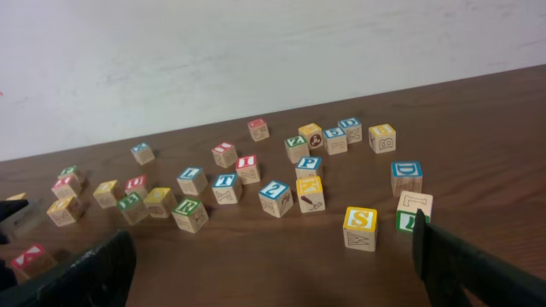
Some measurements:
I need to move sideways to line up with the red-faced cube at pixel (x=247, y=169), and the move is 35 millimetres to the left.
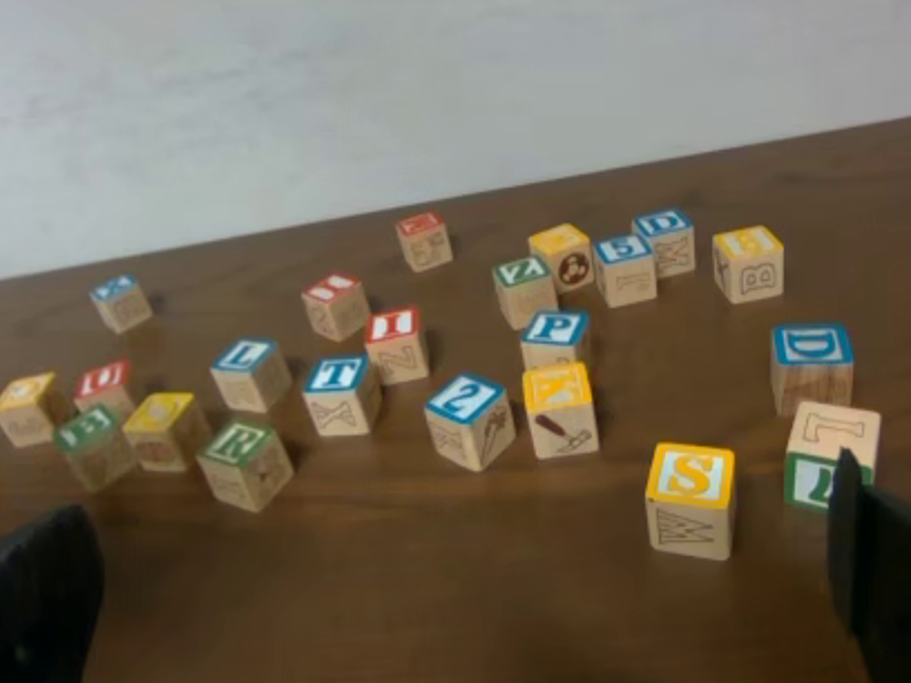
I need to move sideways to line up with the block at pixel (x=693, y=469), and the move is 90 millimetres to the right.
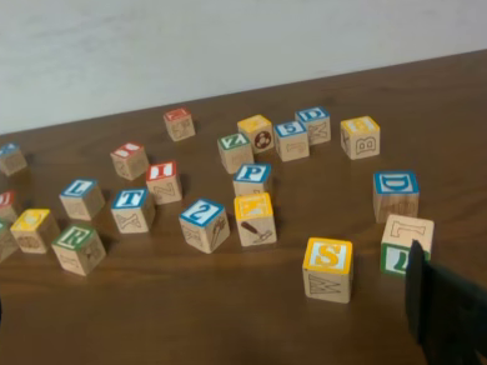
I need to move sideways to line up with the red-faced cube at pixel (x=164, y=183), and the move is 35 millimetres to the left.
